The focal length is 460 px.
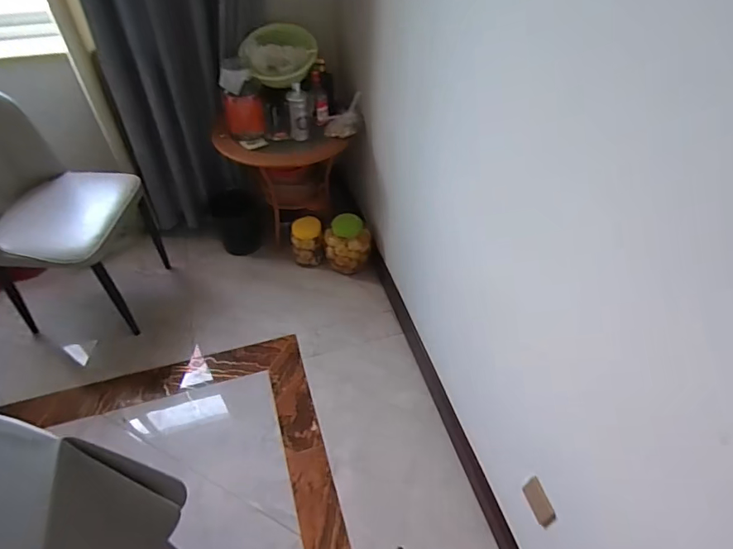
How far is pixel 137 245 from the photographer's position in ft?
6.249

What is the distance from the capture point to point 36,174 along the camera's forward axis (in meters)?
1.691

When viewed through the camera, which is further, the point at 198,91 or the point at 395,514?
the point at 198,91

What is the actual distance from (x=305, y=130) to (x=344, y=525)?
51.80 inches

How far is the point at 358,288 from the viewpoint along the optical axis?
196.1 centimetres

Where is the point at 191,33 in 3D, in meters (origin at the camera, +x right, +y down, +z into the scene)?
(-0.617, -0.851, 1.637)

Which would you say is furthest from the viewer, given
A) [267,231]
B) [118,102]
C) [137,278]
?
[267,231]

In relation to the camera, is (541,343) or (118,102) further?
(118,102)

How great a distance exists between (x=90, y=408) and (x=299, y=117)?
125.4 cm

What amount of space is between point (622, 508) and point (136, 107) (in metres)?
1.910

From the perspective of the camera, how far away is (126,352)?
1.748m

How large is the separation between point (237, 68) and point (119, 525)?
1.402 metres

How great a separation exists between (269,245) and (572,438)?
152.4 centimetres

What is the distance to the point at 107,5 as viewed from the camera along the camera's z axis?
147.3 cm

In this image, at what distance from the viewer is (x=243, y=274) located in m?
2.038

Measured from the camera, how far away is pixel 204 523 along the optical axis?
1.346 meters

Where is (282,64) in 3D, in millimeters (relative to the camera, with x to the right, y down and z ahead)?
(-306, -766, 1689)

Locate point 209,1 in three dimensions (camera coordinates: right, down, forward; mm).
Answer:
(-533, -930, 1578)

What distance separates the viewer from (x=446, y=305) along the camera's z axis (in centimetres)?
145.0

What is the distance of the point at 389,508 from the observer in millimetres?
1336

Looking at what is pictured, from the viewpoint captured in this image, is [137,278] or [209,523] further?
[137,278]

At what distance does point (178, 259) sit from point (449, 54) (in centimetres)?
142.7

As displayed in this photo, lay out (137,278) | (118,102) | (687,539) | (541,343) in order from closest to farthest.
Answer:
(687,539)
(541,343)
(118,102)
(137,278)
